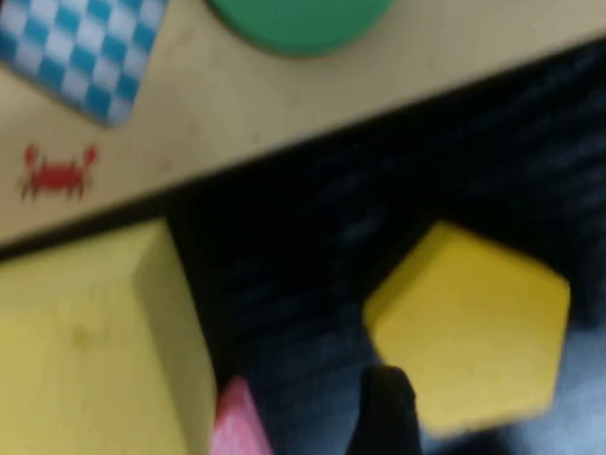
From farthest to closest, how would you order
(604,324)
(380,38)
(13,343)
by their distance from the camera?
1. (604,324)
2. (380,38)
3. (13,343)

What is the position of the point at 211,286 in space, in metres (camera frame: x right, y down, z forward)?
(-0.017, 0.011, 0.138)

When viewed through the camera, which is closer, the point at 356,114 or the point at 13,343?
the point at 13,343

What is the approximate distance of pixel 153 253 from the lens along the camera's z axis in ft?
0.390

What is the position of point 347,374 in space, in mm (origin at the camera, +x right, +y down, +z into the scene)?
(9, 29, 143)

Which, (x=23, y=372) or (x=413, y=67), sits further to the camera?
(x=413, y=67)

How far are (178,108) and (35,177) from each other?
0.088 feet

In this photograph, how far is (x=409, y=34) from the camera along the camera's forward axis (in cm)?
12.2

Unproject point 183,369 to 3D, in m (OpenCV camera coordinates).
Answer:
(-0.019, 0.023, 0.117)

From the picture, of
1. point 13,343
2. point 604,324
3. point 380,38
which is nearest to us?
point 13,343

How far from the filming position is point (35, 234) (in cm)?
12.8

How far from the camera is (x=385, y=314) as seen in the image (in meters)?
0.126

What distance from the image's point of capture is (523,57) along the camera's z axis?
0.408 feet

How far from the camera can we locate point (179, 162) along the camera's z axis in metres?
0.125

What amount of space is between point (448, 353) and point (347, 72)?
0.051m

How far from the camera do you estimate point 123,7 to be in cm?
12.1

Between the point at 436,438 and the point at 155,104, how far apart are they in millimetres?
84

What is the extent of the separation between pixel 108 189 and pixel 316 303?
4.4 cm

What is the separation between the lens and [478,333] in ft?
0.414

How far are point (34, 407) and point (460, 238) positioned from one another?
71 mm

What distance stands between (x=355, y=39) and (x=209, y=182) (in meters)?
0.036

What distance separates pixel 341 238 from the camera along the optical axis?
0.138 metres

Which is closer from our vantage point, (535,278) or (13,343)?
(13,343)
